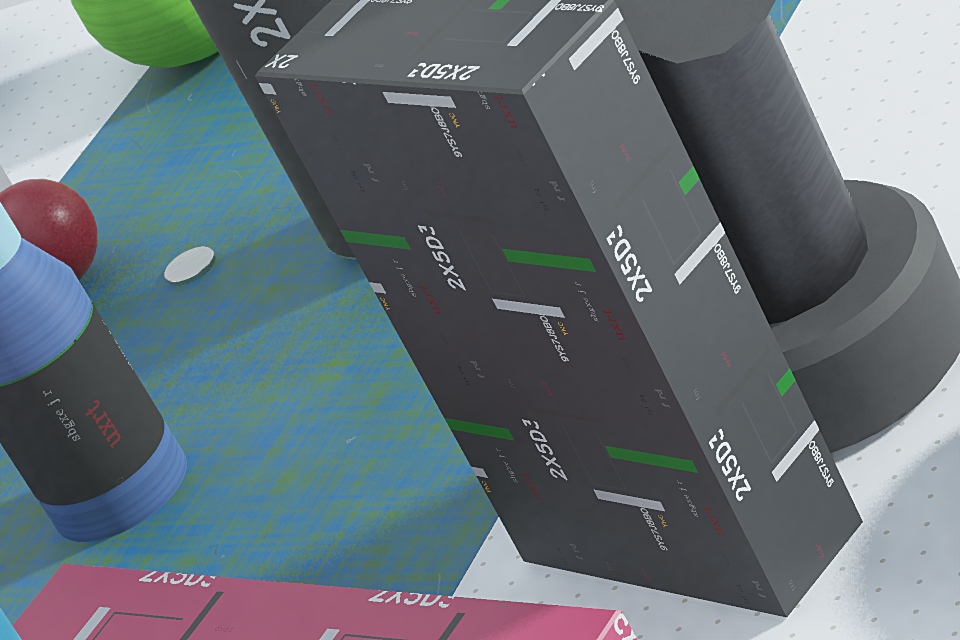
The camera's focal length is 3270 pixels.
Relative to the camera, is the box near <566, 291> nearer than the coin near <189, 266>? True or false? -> True
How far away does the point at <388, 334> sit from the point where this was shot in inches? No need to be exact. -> Approximately 39 in
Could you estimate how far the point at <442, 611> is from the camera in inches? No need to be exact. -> Approximately 32 in
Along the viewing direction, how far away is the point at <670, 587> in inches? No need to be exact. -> Approximately 33 in
